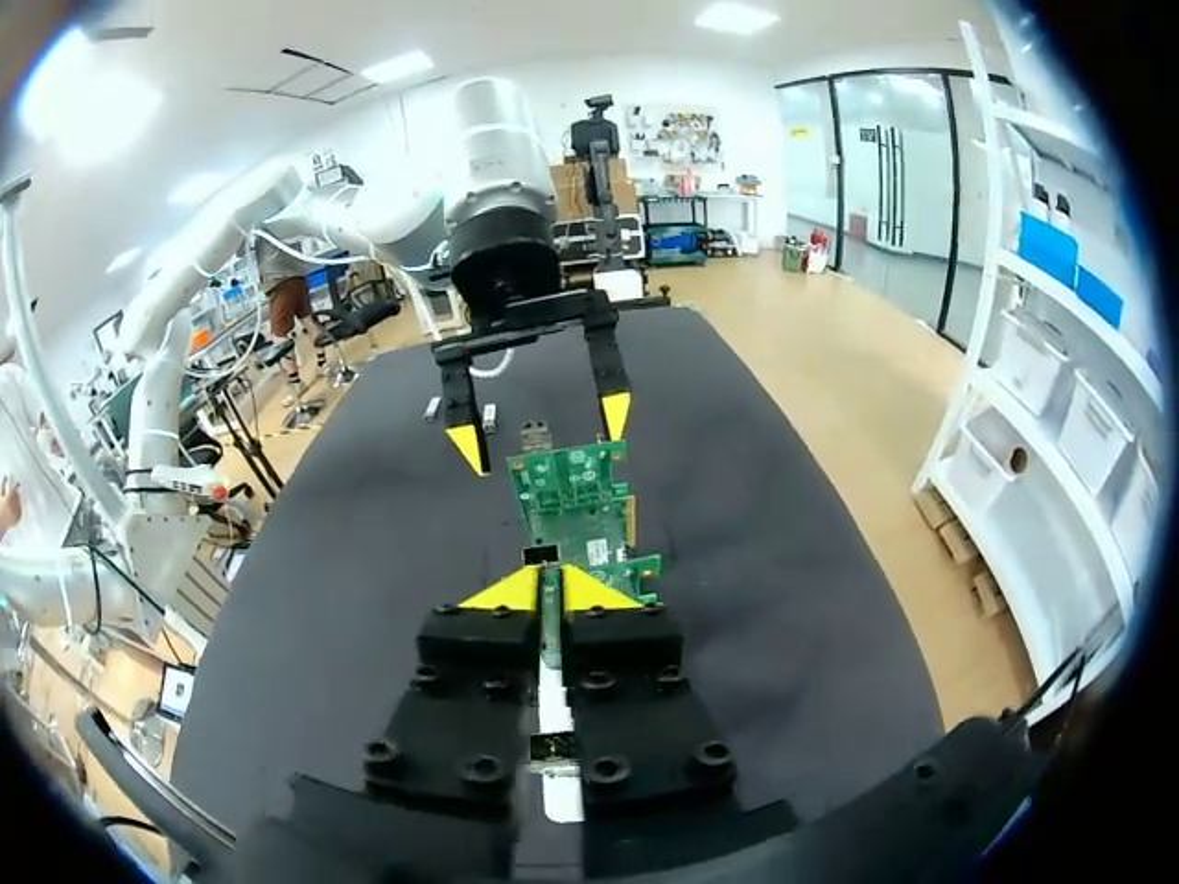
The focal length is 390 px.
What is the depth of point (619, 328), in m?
0.673
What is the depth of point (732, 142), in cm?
303.5
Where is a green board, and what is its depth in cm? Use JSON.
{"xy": [579, 511], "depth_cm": 22.8}
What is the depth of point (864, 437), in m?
1.322
